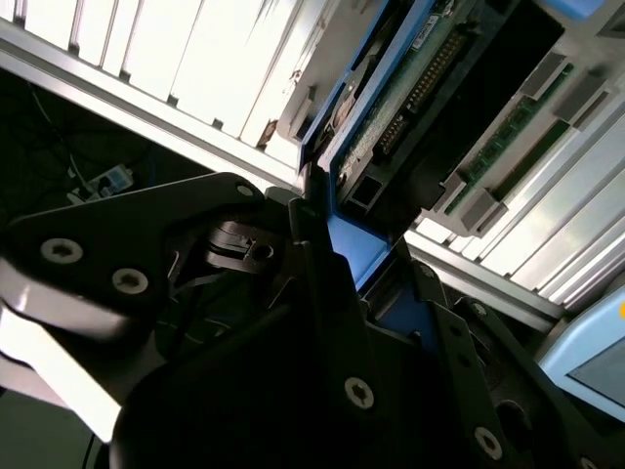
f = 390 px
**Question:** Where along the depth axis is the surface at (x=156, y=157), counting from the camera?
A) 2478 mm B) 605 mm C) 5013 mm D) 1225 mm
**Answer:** D

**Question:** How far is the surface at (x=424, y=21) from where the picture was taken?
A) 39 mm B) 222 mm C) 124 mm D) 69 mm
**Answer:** C

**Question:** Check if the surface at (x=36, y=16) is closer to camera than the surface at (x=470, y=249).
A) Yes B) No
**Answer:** A

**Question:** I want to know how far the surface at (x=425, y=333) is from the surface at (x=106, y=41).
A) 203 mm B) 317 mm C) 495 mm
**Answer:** B

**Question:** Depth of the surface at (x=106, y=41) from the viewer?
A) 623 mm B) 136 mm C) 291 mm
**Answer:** C

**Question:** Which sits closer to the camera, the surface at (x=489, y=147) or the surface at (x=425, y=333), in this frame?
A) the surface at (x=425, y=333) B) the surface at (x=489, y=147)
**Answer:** A

